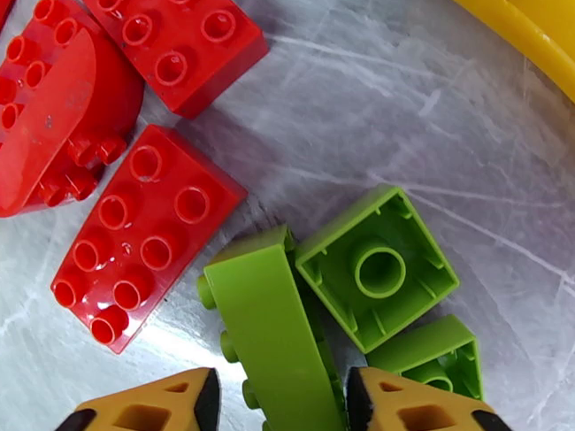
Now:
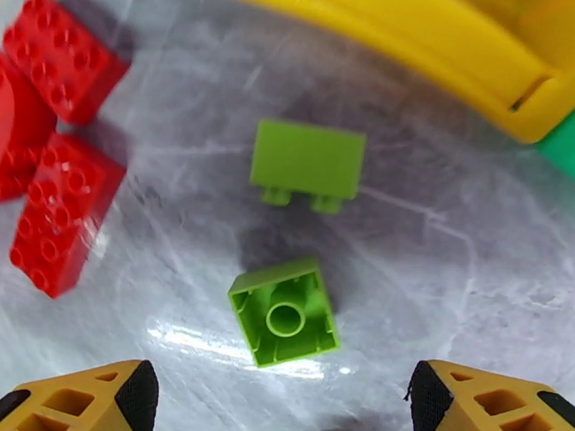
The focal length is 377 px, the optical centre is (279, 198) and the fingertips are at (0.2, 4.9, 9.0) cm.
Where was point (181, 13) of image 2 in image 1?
[344, 0]
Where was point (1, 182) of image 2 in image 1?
[51, 182]
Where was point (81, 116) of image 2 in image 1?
[195, 106]
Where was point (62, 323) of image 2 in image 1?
[110, 370]
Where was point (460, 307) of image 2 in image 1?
[563, 366]
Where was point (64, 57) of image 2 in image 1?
[186, 16]
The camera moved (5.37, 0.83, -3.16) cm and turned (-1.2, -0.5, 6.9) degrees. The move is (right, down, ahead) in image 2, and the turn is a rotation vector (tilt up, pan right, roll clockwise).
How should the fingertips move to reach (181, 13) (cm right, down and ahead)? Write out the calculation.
In image 1: (344, 0)
Lens distortion: too large to triangulate
Depth ~ 13.5 cm
Right of the camera ~ -4.0 cm
Down from the camera ~ -7.5 cm
From the fingertips = (right, down, depth) - fingertips = (-4.0, -7.5, 13.5) - (0.2, 4.9, 9.0) = (-4.2, -12.4, 4.5) cm
Is that point where the fingertips would close? no
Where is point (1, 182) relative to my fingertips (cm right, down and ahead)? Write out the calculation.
In image 1: (51, 182)
Lens distortion: too large to triangulate
Depth ~ 12.2 cm
Right of the camera ~ -11.6 cm
Down from the camera ~ -0.6 cm
From the fingertips = (right, down, depth) - fingertips = (-11.6, -0.6, 12.2) - (0.2, 4.9, 9.0) = (-11.8, -5.5, 3.2) cm
Is that point where the fingertips would close? no
